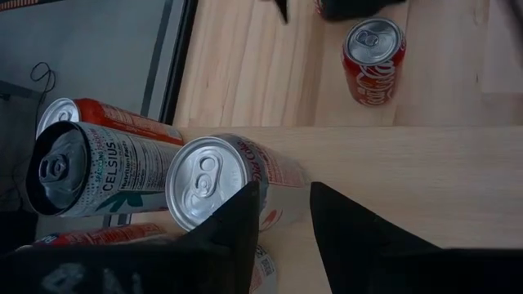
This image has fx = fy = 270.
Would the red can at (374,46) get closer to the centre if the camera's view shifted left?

no

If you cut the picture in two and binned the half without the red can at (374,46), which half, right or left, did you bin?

left

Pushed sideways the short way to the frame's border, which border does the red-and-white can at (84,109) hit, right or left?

left

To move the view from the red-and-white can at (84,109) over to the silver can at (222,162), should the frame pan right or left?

right

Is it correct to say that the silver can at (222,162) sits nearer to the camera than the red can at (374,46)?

yes

